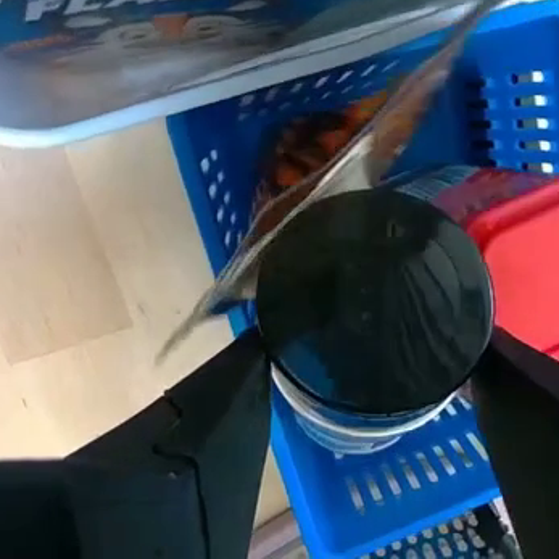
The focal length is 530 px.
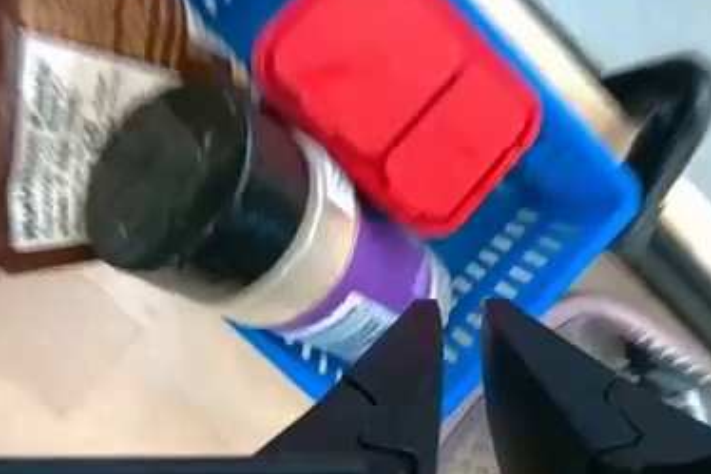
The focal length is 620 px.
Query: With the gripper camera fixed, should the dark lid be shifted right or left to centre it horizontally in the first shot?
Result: left
